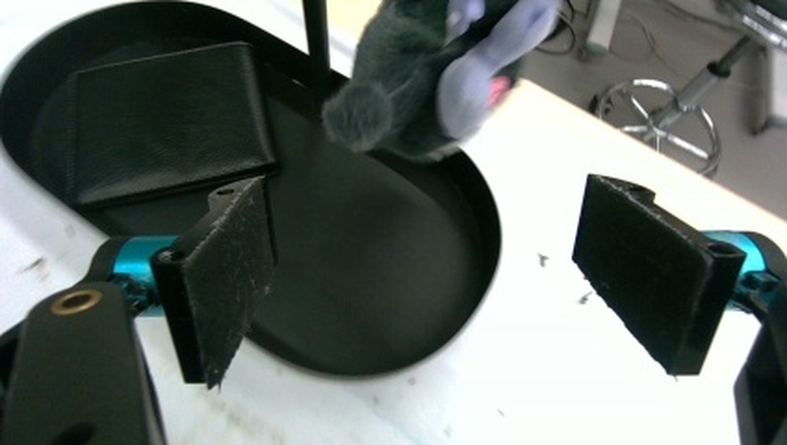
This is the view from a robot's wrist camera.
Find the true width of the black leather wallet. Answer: 110 mm.
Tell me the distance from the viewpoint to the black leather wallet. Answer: 246 mm.
